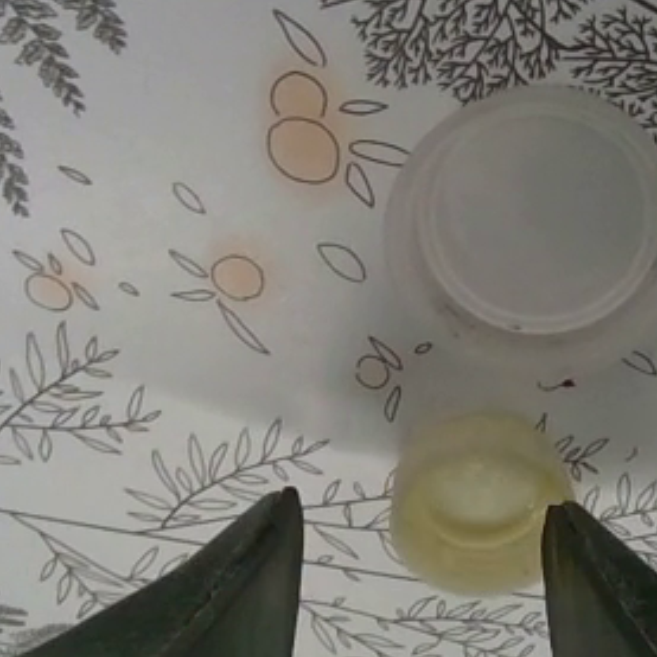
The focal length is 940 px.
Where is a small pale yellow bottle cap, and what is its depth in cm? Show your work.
Position in the image: (477, 477)
Endpoints: (394, 502), (563, 502)
Apparent span = 563 - 394 = 169 px
Physical span ≈ 2.9 cm
Depth = focal length × physical span / apparent span = 940 × 2.9 / 169 = 16.1 cm
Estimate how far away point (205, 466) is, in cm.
17.0
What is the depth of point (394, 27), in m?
0.13
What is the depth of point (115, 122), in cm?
14.0
